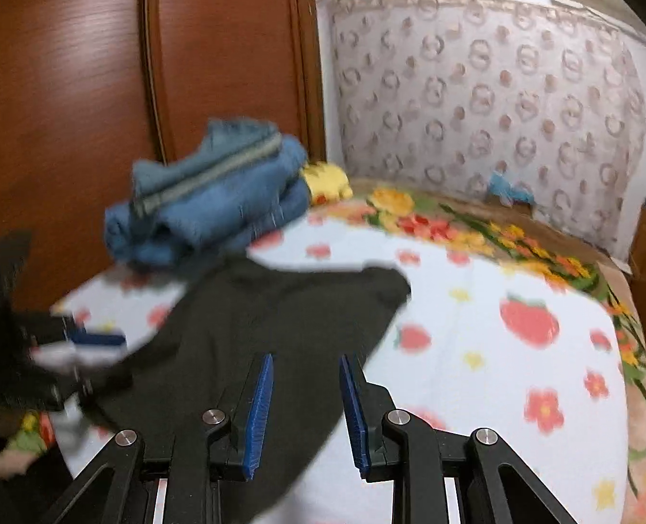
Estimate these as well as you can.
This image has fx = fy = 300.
Can you tell me whether pixel [253, 64] or pixel [104, 356] is closer to the camera? Reply in plain English.

Pixel [104, 356], by the look of it.

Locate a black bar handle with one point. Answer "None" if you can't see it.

None

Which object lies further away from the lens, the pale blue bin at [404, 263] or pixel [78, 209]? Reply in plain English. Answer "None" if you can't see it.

None

Under 200 centimeters from the camera, the floral blanket at [475, 232]? Answer "None" if you can't see it.

Yes.

